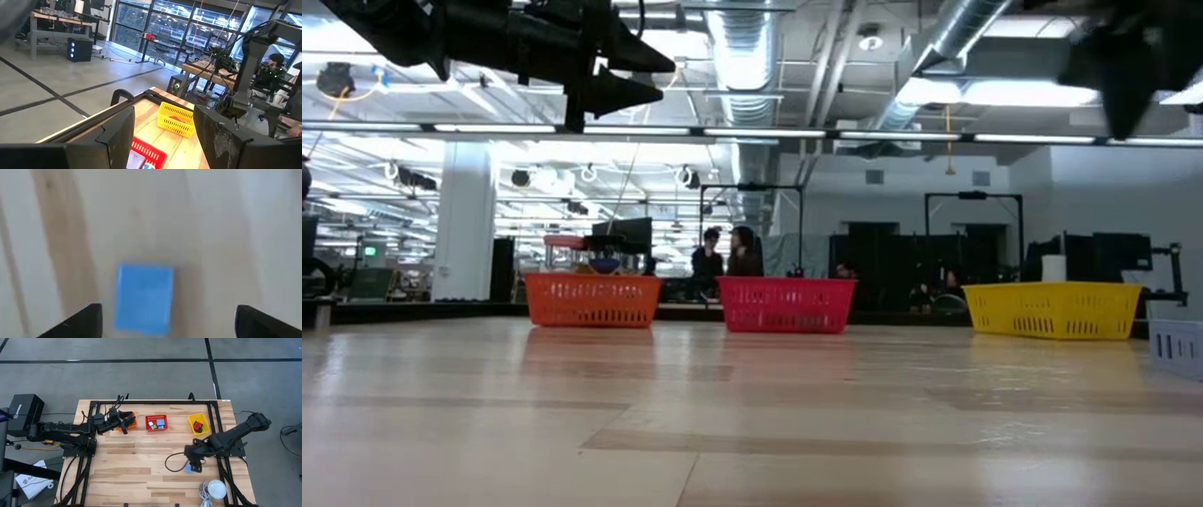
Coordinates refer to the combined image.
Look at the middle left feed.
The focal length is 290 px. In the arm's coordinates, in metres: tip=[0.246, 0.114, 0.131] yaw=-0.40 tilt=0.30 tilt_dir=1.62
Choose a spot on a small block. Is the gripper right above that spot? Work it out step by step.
Small block: at (146, 298)
Spot straight below the gripper: (176, 274)
Gap right in the image ≈ -0.023 m
Gap up in the image ≈ -0.017 m
Image right, in the arm's axes = (cos(yaw), sin(yaw)) = (cos(-0.40), sin(-0.40)) = (0.921, -0.389)
Image up, in the arm's axes = (-sin(yaw), cos(yaw)) = (0.389, 0.921)
Move = gap right * image right + gap up * image up = -0.023 * (0.921, -0.389) + (-0.017) * (0.389, 0.921) = (-0.028, -0.007) m
Goal = tip + move = (0.246, 0.114) + (-0.028, -0.007) = (0.218, 0.107) m
Length of the move = sqrt((-0.028)^2 + (-0.007)^2) = 0.029 m
Lined up (within 0.02 m)? 0.029 >= 0.02, so no
